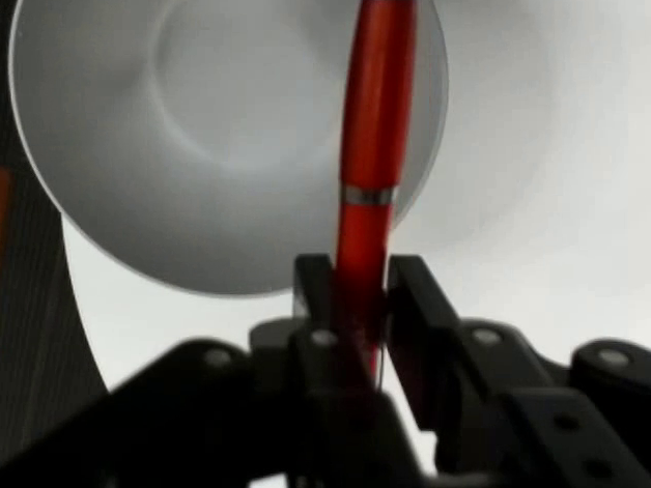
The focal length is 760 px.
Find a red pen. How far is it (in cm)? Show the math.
Location: (376, 108)
Edge pixels: (342, 138), (405, 144)
Span in pixels = sqrt((405 - 342)^2 + (144 - 138)^2) = 63 px
True span ≈ 1.2 cm
Depth = focal length * true span / span in pixels = 760 * 1.2 / 63 = 14.5 cm
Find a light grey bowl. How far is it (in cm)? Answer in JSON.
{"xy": [184, 25], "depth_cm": 35.0}
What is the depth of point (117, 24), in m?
0.334
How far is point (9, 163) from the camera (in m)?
1.196
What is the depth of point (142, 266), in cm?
32.7
